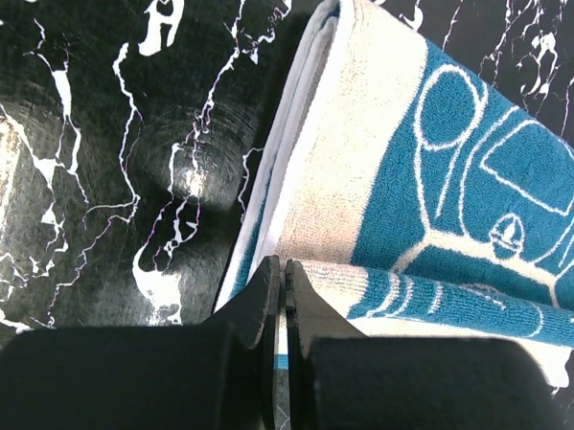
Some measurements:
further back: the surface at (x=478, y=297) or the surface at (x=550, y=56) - The surface at (x=550, y=56)
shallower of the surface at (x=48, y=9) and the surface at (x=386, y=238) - The surface at (x=48, y=9)
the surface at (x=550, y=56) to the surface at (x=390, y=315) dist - 8.8 inches
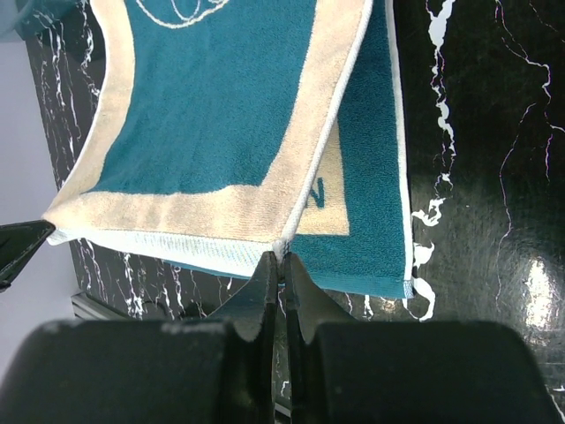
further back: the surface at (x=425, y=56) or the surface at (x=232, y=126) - The surface at (x=232, y=126)
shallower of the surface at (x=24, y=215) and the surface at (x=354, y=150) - The surface at (x=354, y=150)
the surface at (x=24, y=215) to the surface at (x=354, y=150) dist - 27.7 inches
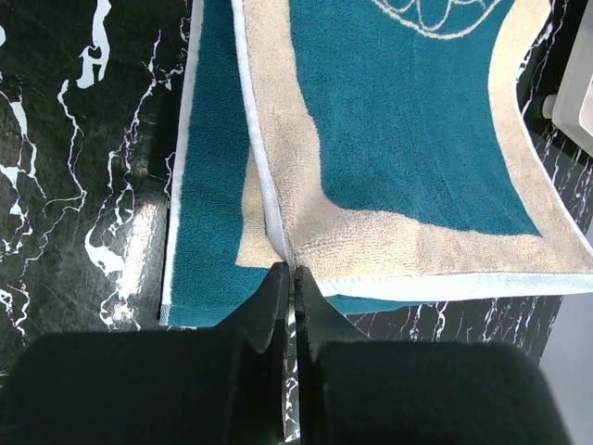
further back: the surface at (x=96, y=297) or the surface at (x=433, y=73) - The surface at (x=433, y=73)
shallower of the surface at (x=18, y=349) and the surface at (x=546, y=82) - The surface at (x=18, y=349)
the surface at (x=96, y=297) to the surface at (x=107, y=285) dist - 0.4 inches
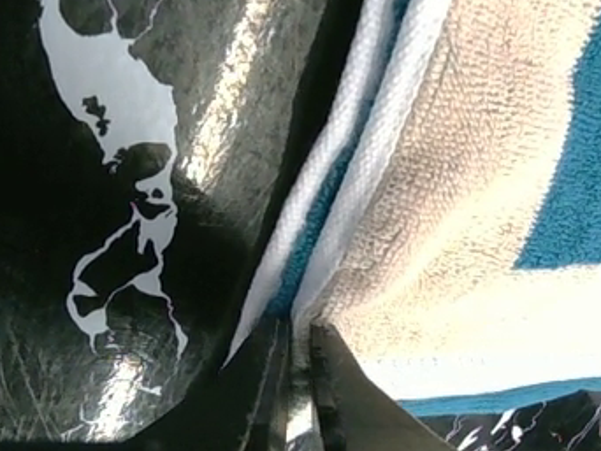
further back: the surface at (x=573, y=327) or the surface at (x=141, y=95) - The surface at (x=573, y=327)
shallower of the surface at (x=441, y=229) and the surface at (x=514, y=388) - The surface at (x=441, y=229)
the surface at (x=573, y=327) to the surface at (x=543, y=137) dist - 3.6 inches
